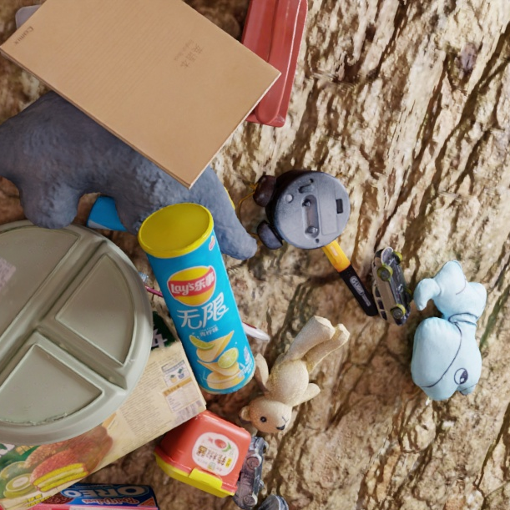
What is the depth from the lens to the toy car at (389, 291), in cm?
86.8
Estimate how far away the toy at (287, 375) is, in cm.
86.3
